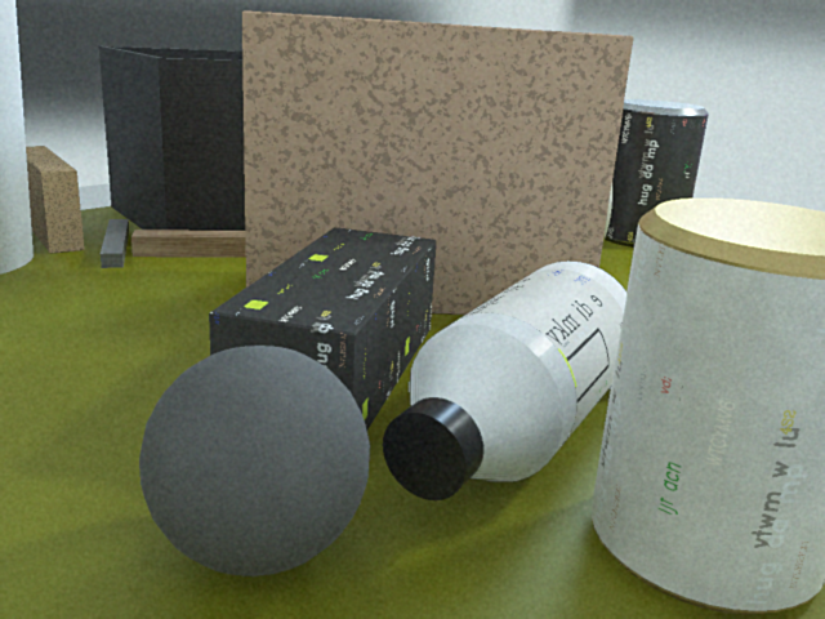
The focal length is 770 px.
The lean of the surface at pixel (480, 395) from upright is 49°.
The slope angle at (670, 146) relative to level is 90°.
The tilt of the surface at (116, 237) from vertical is 89°.
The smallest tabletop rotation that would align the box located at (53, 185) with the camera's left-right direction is 55°.
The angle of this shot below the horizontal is 20°.
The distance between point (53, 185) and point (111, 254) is 6.2 centimeters.
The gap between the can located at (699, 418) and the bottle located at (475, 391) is 1.3 centimeters.
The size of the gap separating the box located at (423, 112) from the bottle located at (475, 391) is 7.2 centimeters.
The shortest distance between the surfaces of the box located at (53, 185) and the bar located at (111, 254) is 1.4 centimeters.
